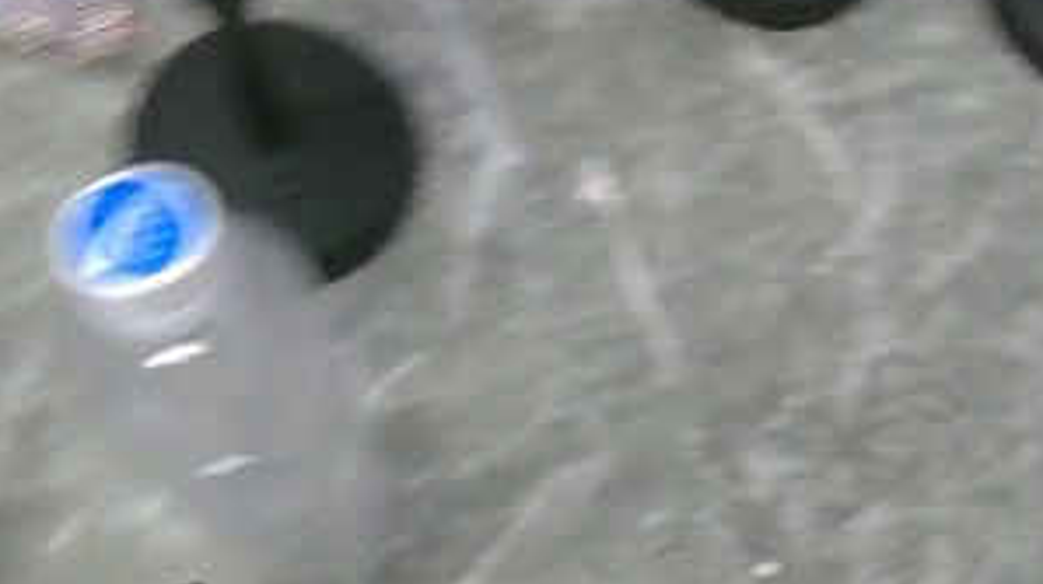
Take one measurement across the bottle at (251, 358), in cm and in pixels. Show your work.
Actual span ≈ 5.6 cm
Endpoints: (145, 451), (320, 300)
Span in pixels = √((320 - 145)² + (451 - 300)²) = 231 px
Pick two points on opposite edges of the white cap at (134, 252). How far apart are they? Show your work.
Actual span ≈ 3.4 cm
Endpoints: (134, 169), (134, 333)
Span in pixels = 333 - 169 = 164 px
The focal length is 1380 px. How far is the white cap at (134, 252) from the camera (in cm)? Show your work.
Depth = focal length · actual span / span in pixels = 1380 · 3.4 / 164 = 28.6 cm
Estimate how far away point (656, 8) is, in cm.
55.8
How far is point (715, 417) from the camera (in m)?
0.509
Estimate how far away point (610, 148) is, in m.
0.537
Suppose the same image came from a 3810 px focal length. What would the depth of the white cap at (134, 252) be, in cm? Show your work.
Depth = focal length · actual span / span in pixels = 3810 · 3.4 / 164 = 79.0 cm
